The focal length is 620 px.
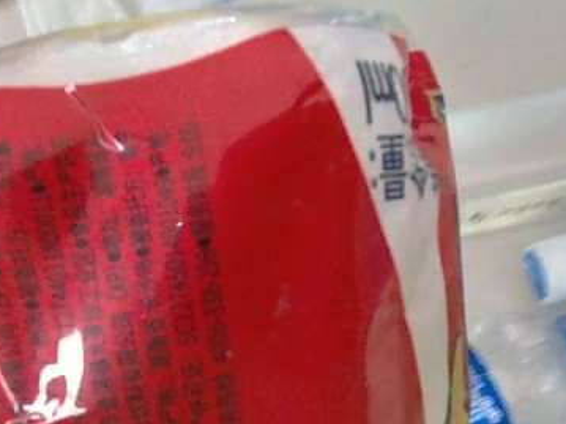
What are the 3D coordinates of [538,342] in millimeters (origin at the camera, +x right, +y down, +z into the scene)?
(129, 66, 314)

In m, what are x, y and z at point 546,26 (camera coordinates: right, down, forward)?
(0.170, -0.120, 0.423)

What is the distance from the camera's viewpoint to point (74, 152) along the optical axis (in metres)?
0.05

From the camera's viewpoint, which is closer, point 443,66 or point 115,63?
point 115,63

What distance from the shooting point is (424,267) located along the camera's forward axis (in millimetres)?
61

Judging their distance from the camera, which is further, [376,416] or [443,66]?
[443,66]

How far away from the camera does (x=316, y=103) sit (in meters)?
0.06

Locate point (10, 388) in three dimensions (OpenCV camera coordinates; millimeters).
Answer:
(-25, 16, 53)

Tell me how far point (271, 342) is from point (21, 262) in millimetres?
24

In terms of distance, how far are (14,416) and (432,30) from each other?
1.406ft

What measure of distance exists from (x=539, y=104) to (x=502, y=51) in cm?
4.9

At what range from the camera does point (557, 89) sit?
396 mm

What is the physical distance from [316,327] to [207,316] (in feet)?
0.03

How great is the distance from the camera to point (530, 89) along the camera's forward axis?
15.69 inches

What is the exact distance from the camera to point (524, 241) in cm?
34.5

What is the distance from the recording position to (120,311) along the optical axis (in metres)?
0.05

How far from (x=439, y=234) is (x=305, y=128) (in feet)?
0.06

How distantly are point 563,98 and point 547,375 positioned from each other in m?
0.18

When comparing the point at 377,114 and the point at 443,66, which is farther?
the point at 443,66

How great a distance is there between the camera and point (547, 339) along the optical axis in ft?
1.03

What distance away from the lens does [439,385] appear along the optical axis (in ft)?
0.20
